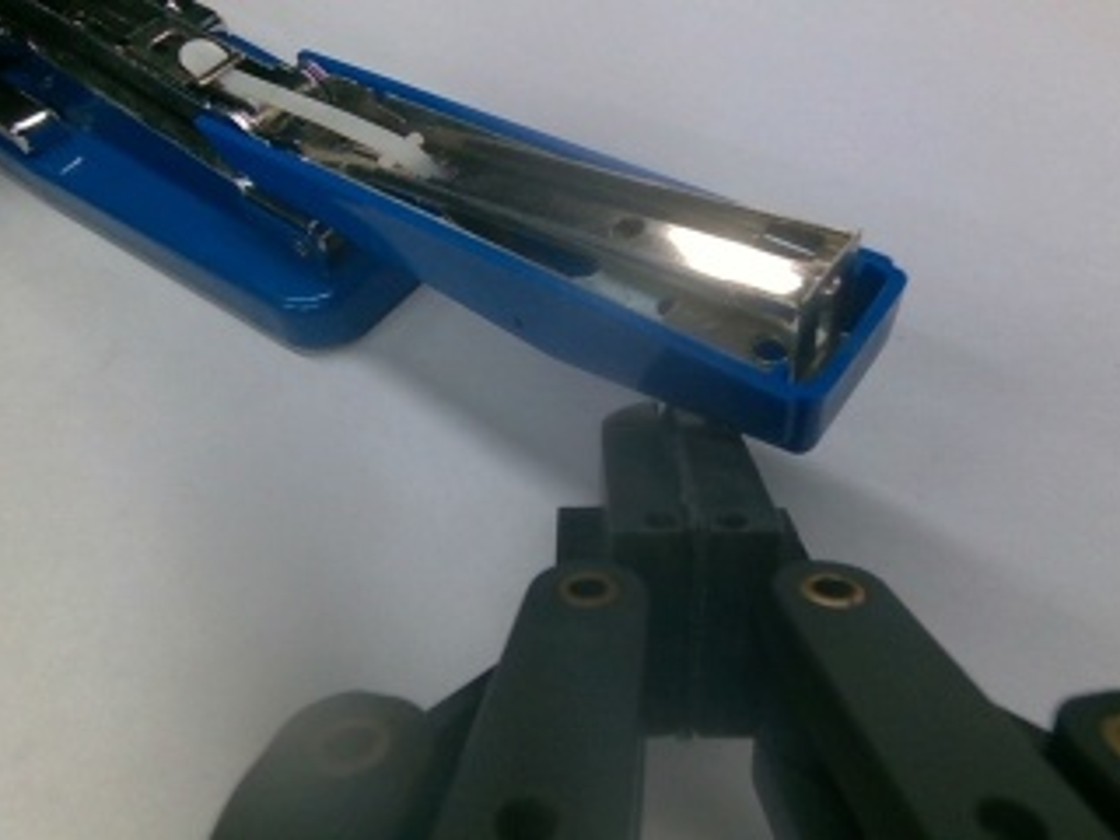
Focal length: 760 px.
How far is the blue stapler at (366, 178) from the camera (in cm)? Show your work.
Physical size ≈ 4.7 cm
Endpoints: (308, 347), (399, 86)
Apparent size = √((399 − 308)² + (347 − 86)²) = 276 px
Distance = focal length × physical size / apparent size = 760 × 4.7 / 276 = 12.9 cm
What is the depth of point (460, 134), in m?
0.117
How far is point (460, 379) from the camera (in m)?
0.133
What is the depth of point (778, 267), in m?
0.091
